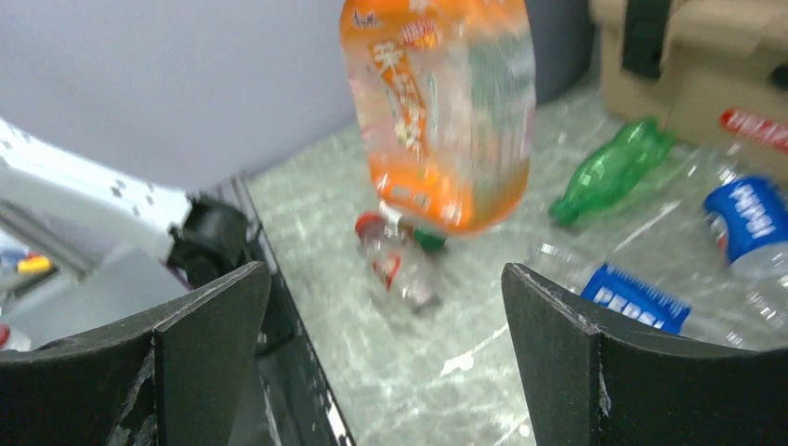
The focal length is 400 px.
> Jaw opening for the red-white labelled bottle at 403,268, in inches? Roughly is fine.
2 in
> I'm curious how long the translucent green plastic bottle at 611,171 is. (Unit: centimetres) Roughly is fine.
15 cm
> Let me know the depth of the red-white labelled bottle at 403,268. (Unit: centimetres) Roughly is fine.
42 cm
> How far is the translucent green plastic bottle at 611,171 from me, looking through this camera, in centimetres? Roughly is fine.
44 cm
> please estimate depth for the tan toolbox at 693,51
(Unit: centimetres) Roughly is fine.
41 cm
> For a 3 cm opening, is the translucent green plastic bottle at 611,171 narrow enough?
No
